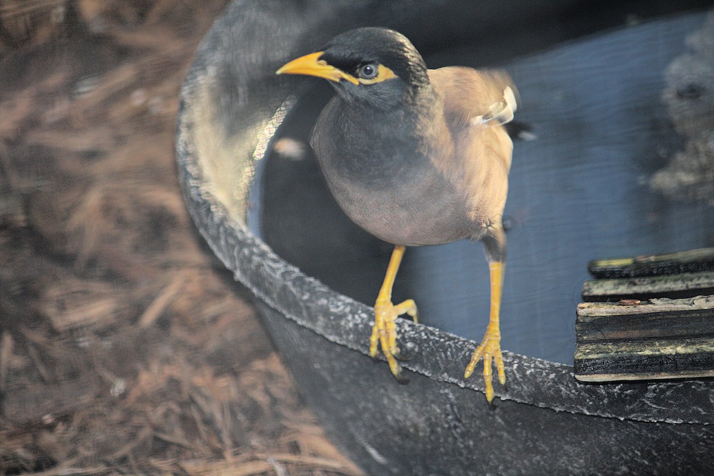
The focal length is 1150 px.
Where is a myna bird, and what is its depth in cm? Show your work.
Location: (414, 162)
Edge pixels: (371, 28), (491, 399)
Apparent span = sqrt((491 - 371)^2 + (399 - 28)^2) = 390 px
Actual span: about 15.5 cm
Depth = focal length * actual span / apparent span = 1150 * 15.5 / 390 = 45.7 cm
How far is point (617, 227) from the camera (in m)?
0.535
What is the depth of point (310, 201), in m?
0.567
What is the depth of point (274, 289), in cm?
47.0
